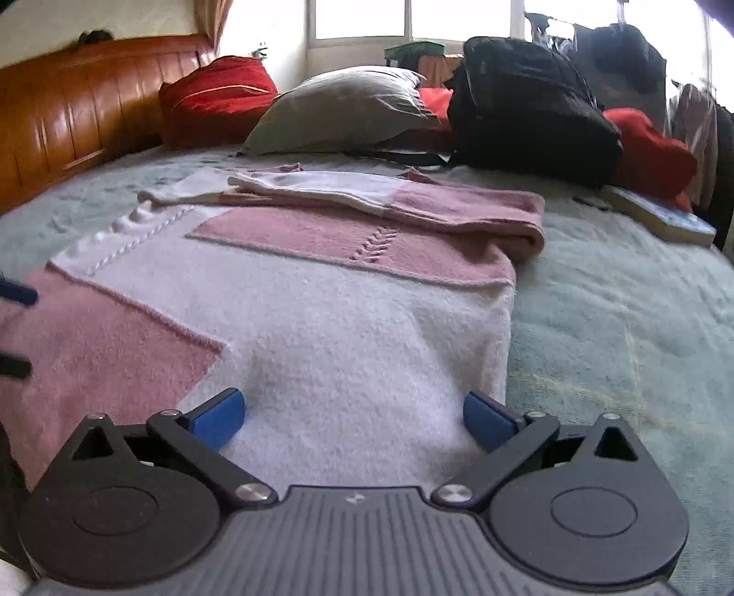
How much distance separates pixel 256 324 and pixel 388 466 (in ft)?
0.357

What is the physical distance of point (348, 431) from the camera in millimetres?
135

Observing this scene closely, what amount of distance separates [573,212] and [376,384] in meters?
0.414

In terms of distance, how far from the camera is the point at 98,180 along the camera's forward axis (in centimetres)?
65.5

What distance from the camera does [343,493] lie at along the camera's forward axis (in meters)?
0.058

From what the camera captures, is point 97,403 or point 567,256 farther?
point 567,256

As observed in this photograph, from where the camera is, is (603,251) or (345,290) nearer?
(345,290)

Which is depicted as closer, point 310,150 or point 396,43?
point 310,150

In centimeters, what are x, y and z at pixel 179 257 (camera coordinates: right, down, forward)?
(-14.6, -4.8, 25.5)

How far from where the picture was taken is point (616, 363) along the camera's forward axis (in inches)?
6.37

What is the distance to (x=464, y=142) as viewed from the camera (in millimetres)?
564

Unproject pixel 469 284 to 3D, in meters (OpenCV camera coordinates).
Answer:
(0.074, -0.020, 0.210)

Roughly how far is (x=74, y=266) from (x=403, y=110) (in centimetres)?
63.8

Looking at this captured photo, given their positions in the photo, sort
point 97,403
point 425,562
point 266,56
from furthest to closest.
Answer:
point 266,56, point 97,403, point 425,562

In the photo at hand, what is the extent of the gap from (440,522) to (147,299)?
22.7cm

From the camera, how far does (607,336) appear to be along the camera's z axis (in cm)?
18.0

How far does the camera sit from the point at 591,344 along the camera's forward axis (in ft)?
0.576

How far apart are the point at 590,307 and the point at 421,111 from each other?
58.9 cm

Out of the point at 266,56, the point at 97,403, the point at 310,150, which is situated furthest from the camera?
the point at 266,56

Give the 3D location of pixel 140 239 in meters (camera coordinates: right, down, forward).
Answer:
(-0.222, -0.079, 0.297)

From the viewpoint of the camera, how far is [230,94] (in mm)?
957

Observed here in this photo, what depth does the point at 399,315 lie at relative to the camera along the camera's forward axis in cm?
19.2

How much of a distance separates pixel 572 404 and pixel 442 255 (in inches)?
5.73
